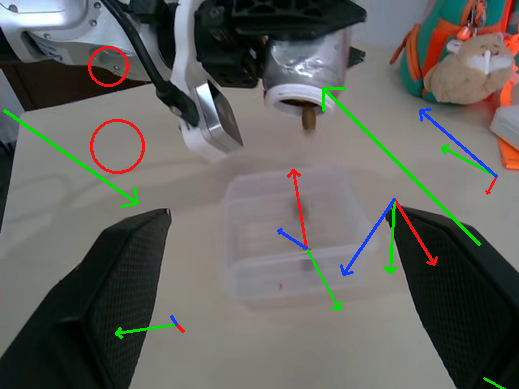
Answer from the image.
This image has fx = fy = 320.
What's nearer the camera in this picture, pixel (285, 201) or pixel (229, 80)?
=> Pixel (229, 80)
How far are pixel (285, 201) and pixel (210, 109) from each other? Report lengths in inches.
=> 5.3 inches
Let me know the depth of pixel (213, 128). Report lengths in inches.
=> 7.6 inches
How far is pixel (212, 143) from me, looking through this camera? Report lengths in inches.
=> 7.9 inches
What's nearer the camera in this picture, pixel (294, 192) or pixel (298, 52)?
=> Pixel (298, 52)
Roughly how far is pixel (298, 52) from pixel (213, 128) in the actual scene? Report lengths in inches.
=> 2.6 inches
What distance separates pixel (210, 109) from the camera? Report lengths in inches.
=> 7.6 inches
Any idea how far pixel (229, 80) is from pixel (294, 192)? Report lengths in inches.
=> 5.2 inches
